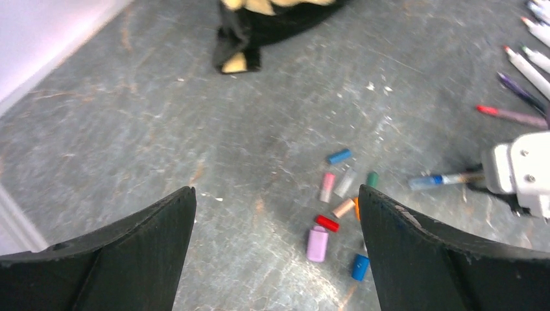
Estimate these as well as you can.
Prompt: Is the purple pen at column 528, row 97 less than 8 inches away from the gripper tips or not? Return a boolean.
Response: false

